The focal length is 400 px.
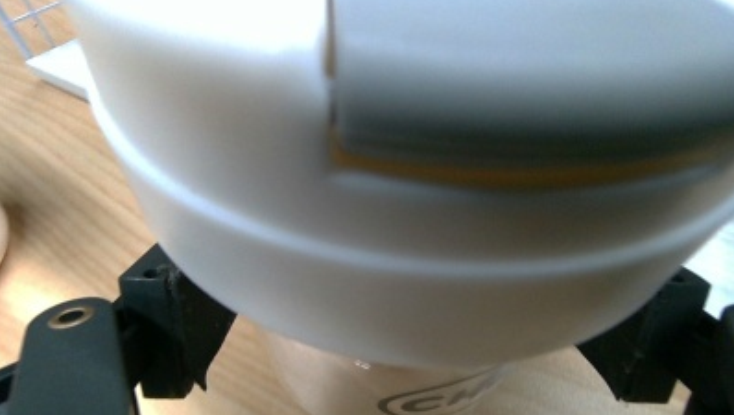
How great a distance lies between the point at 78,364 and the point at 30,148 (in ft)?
0.741

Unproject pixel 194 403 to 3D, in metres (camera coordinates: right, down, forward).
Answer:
(-0.058, 0.066, 0.132)

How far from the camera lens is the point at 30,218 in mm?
184

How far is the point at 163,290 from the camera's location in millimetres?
69

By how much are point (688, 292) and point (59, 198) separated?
0.241 m

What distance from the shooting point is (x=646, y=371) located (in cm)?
7.5

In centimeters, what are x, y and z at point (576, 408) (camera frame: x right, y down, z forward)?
(6.9, 6.7, 13.3)

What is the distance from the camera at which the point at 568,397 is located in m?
0.135

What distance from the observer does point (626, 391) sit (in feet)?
0.253

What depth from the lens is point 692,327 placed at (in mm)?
72

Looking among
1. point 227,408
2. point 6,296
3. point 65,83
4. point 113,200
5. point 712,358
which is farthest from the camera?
point 65,83

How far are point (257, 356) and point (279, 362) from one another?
2.2 centimetres

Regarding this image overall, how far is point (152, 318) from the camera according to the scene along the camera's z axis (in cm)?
7.1

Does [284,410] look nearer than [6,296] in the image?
Yes

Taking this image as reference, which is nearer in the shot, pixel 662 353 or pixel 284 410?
pixel 662 353

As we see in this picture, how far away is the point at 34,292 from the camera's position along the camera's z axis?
159mm

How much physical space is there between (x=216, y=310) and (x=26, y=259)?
142 millimetres

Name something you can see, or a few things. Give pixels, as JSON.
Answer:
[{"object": "lid", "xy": [410, 176]}]
